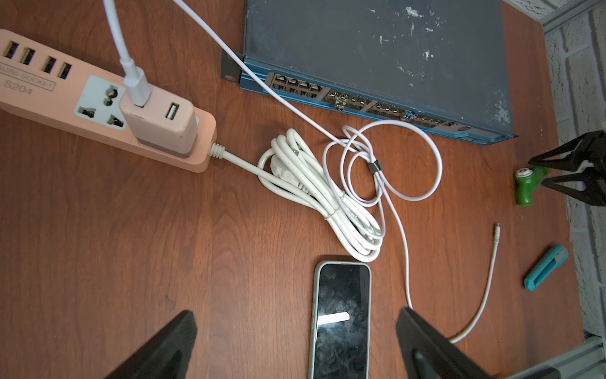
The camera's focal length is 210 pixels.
Operator: What side-to-side motion aligns the claw with the pink power strip at pixel (65,92)? (Unit: m) Positive means right.
Robot: -0.182
Operator: What side-to-side motion aligns the claw with the phone at pixel (343,315)? (Unit: m) Count right as positive.
Robot: +0.052
Operator: Determine the axial distance between the fingertips and the pink power strip at pixel (65,92). (Unit: m)
Robot: 0.120
Operator: Along the approach vector, what's the offset from the TCP to the phone at pixel (343,315)? (Unit: m)
Robot: 0.101
